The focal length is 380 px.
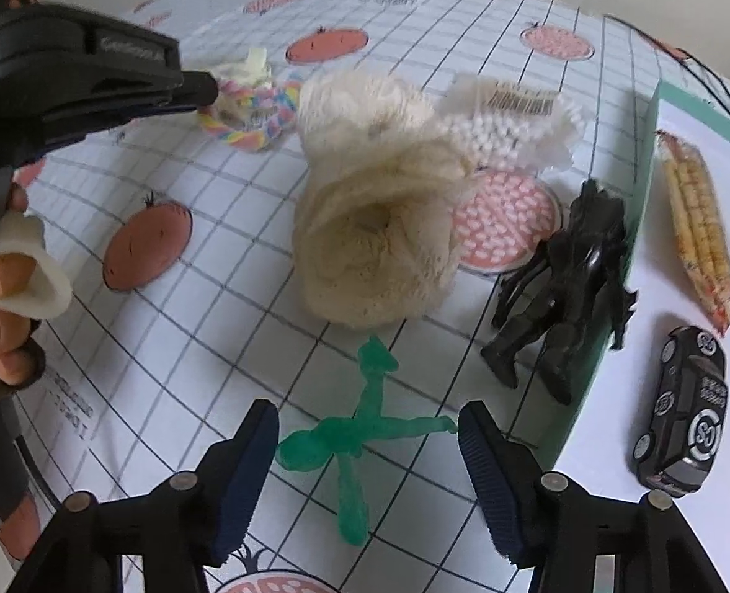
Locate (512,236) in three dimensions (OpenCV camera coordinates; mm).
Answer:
(69, -28, 169)

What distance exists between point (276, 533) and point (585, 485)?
123 mm

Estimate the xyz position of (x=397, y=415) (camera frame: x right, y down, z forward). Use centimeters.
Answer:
(1.3, 4.6, 14.2)

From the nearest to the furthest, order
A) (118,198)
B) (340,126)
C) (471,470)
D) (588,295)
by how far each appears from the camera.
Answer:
(471,470) → (588,295) → (340,126) → (118,198)

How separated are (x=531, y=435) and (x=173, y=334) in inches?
6.62

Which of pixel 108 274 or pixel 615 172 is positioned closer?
pixel 615 172

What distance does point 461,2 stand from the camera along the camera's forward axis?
284 mm

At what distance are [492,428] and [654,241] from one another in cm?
14.1

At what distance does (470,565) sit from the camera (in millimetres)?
113

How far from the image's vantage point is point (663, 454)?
0.321ft

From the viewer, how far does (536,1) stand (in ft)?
0.914

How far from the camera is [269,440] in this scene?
106mm

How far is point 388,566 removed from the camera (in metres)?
0.118

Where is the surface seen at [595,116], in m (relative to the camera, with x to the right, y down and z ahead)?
(0.151, -0.120, 0.198)

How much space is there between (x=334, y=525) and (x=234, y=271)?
0.126 meters

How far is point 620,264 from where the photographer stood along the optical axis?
0.390ft

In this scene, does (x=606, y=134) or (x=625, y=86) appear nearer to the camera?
(x=606, y=134)

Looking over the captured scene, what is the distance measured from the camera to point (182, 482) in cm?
7.2

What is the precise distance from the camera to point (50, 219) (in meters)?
0.239

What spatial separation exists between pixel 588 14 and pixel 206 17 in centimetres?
45.2

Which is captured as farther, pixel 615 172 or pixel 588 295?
pixel 615 172

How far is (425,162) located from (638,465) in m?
0.143

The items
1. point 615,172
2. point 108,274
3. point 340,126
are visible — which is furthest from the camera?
point 108,274
